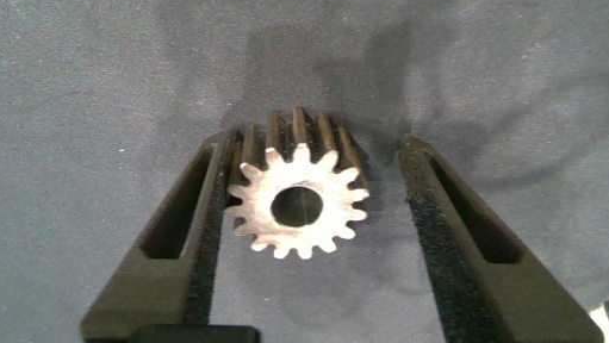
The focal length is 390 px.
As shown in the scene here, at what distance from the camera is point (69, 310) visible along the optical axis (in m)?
0.169

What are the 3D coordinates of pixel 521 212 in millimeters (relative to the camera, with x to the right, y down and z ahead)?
(84, 16, 154)

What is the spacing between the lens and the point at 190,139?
5.00 inches

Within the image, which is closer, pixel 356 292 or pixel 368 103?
pixel 368 103

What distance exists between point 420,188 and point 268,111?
52mm

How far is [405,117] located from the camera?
128 mm

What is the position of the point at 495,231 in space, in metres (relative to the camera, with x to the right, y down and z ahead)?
(0.042, 0.013, 0.089)

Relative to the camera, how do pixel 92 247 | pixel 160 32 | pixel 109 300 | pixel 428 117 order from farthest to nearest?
pixel 92 247, pixel 428 117, pixel 160 32, pixel 109 300

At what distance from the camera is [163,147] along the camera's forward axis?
12.8 cm

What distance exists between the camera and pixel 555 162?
0.142m

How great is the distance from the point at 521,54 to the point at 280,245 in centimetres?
9.5

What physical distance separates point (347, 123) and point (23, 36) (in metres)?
0.101

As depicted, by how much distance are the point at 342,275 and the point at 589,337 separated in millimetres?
104

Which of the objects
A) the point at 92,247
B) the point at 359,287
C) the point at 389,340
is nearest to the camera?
the point at 92,247

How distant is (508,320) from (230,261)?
0.364ft

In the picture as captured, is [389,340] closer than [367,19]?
No

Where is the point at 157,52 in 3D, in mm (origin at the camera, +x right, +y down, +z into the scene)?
(-44, -35, 111)

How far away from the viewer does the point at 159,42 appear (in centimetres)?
11.0

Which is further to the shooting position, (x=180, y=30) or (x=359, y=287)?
(x=359, y=287)

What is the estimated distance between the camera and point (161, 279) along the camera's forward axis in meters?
0.072

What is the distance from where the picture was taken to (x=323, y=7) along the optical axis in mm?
108

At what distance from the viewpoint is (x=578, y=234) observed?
16.3 cm

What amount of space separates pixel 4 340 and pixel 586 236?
0.863 ft
